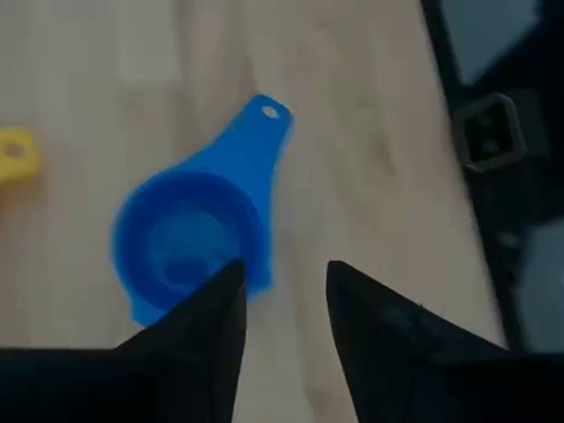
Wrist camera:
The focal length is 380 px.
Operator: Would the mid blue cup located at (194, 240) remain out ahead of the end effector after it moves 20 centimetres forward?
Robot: no
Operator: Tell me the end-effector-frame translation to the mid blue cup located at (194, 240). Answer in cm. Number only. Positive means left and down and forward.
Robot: (5.0, 3.8, 11.5)
